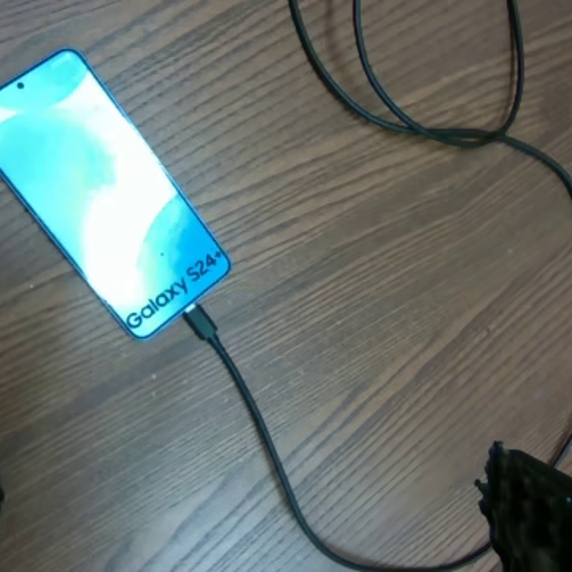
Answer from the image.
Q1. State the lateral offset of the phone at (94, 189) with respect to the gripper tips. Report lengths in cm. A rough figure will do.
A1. 9 centimeters left

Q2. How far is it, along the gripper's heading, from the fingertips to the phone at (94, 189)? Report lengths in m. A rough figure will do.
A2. approximately 0.21 meters

